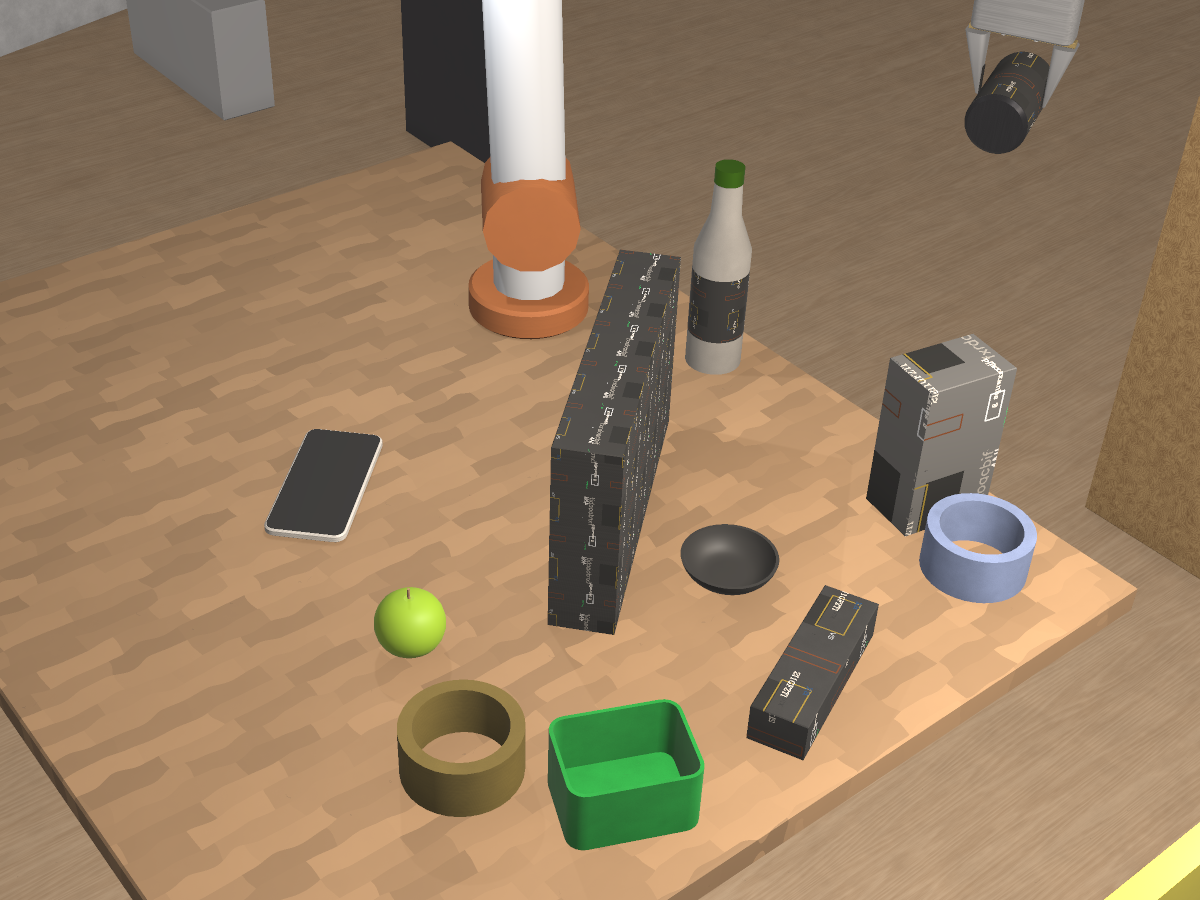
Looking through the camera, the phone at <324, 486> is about 1.5 meters away.
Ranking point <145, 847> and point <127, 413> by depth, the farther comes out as point <127, 413>.
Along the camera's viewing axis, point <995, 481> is 2.9 meters out.
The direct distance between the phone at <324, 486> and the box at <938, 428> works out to 0.6 meters.
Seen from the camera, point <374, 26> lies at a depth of 4.5 meters.
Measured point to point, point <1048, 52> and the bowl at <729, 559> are 3.4 meters apart.
